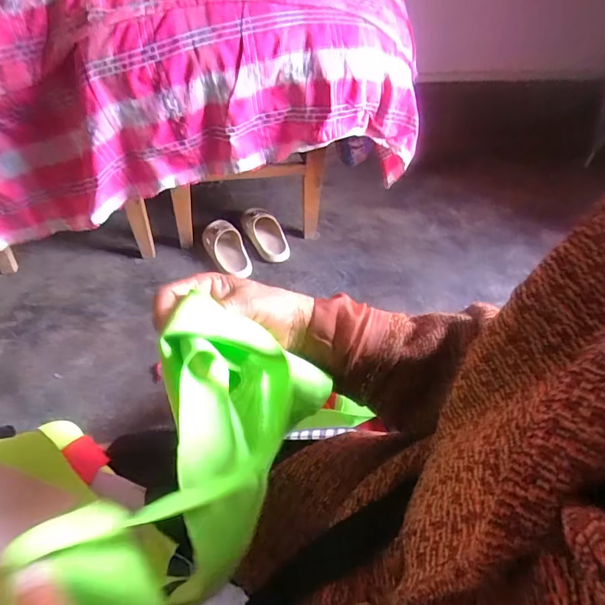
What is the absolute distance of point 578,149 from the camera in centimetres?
187.2

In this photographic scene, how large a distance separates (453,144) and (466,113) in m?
0.107

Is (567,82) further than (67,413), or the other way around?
(567,82)

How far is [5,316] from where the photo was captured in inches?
41.44

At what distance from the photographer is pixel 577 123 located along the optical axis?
181.5 cm

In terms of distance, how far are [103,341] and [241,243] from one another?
423mm

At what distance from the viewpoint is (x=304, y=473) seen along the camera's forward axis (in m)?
0.420

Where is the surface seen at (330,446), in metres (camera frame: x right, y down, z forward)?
(0.027, 0.140, 0.445)

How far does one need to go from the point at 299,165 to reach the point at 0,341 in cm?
78.2

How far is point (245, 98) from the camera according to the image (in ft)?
2.773

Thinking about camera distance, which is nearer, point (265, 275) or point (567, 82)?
point (265, 275)

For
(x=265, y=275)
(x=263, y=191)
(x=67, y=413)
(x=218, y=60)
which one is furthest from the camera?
(x=263, y=191)

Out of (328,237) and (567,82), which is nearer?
(328,237)

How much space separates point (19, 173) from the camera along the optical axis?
0.954 meters

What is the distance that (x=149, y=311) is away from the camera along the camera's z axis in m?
1.097

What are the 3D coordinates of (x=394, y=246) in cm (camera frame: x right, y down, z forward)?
(25.8, -15.5, 128.0)

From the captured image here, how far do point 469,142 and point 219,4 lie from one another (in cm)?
117.2

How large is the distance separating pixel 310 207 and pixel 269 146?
12.58 inches

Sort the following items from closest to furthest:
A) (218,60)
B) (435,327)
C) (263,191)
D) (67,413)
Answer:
1. (435,327)
2. (218,60)
3. (67,413)
4. (263,191)

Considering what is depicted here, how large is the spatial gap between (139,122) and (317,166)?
1.501ft

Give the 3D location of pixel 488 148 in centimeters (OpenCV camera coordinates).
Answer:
(70.1, -58.0, 172.8)

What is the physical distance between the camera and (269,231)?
1.234 meters

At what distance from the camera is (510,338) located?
0.284 metres
